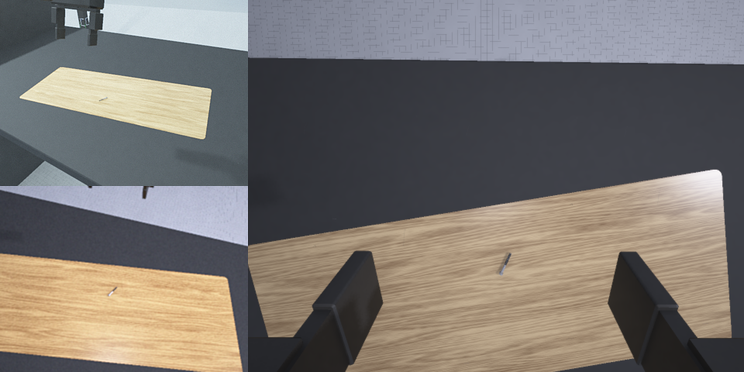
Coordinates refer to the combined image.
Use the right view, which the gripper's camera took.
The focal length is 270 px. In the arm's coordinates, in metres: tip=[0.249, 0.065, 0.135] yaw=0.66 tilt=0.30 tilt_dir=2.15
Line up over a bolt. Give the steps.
Bolt: pixel (505, 265)
Going straight down, the gripper lands at: (491, 194)
Offset right in the picture ≈ 0.015 m
Offset up in the picture ≈ -0.081 m
Picture right, in the arm's axes = (cos(yaw), sin(yaw)) = (cos(0.66), sin(0.66)) = (0.790, 0.613)
Picture up, in the arm's axes = (-sin(yaw), cos(yaw)) = (-0.613, 0.790)
Move = offset right · picture right + offset up · picture up = 0.015 · (0.790, 0.613) + (-0.081) · (-0.613, 0.790) = (0.062, -0.055) m
New position = tip + move = (0.249, 0.065) + (0.062, -0.055) = (0.311, 0.010) m
Length of the move = √(0.062² + (-0.055)²) = 0.083 m
Lined up already (within 0.02 m)? 0.083 ≥ 0.02, so no
